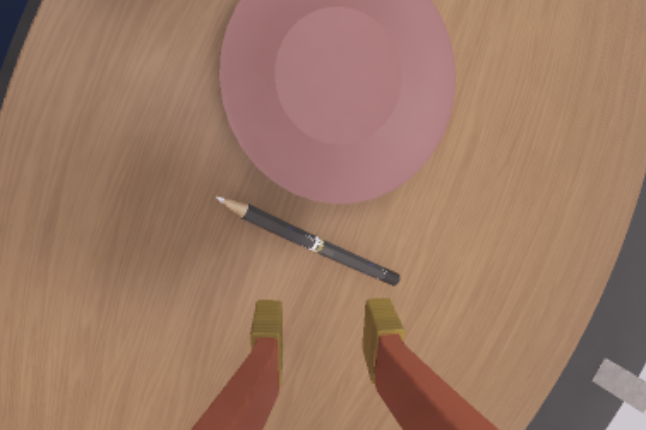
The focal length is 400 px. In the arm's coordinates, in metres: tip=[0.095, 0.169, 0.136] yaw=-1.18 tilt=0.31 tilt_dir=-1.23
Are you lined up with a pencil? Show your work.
Pencil: at (311, 242)
Spot straight below the gripper: (261, 235)
Gap right in the image ≈ 0.029 m
Gap up in the image ≈ -0.004 m
Image right, in the arm's axes = (cos(yaw), sin(yaw)) = (cos(-1.18), sin(-1.18)) = (0.381, -0.925)
Image up, in the arm's axes = (-sin(yaw), cos(yaw)) = (0.925, 0.381)
Move = gap right × image right + gap up × image up = 0.029 × (0.381, -0.925) + (-0.004) × (0.925, 0.381) = (0.007, -0.028) m
Target = tip + move = (0.095, 0.169) + (0.007, -0.028) = (0.102, 0.141) m
Distance to move = √(0.007² + (-0.028)²) = 0.029 m
Lined up (within 0.02 m)? 0.029 ≥ 0.02, so no
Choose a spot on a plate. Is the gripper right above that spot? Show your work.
Plate: at (338, 76)
Spot straight below the gripper: (261, 235)
Gap right in the image ≈ 0.046 m
Gap up in the image ≈ 0.093 m
Image right, in the arm's axes = (cos(yaw), sin(yaw)) = (cos(-1.18), sin(-1.18)) = (0.381, -0.925)
Image up, in the arm's axes = (-sin(yaw), cos(yaw)) = (0.925, 0.381)
Move = gap right × image right + gap up × image up = 0.046 × (0.381, -0.925) + 0.093 × (0.925, 0.381) = (0.104, -0.007) m
Target = tip + move = (0.095, 0.169) + (0.104, -0.007) = (0.199, 0.162) m
Distance to move = √(0.104² + (-0.007)²) = 0.104 m
Lined up (within 0.02 m)? 0.104 ≥ 0.02, so no
